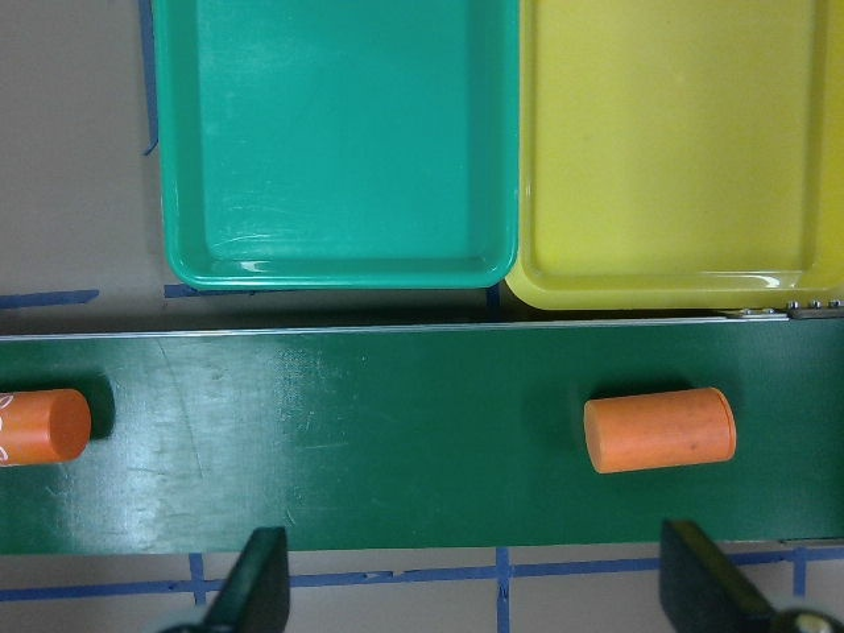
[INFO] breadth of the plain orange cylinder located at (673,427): 4.6 cm.
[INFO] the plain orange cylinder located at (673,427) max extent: 9.1 cm.
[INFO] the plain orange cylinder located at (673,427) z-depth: 38.3 cm.
